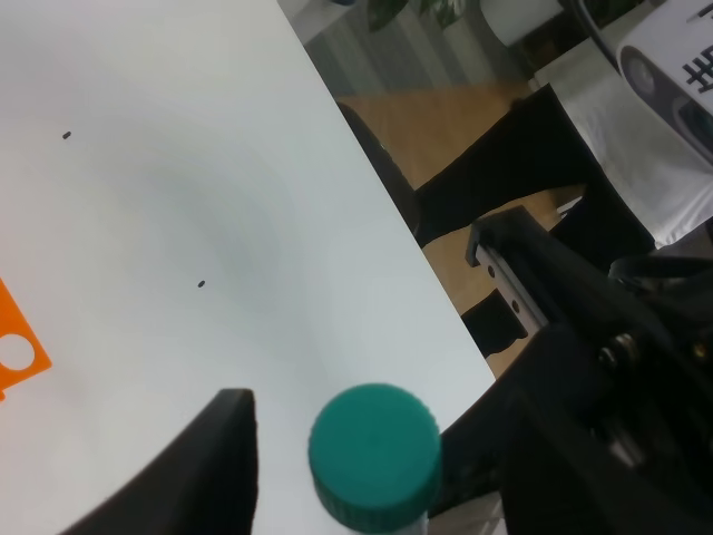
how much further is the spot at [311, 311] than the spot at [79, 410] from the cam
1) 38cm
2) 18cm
2
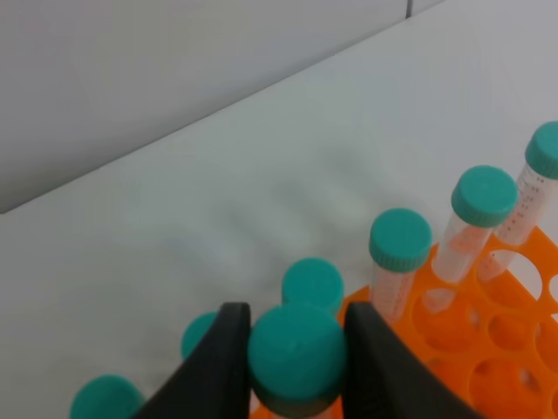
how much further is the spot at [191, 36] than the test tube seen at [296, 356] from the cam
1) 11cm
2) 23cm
2
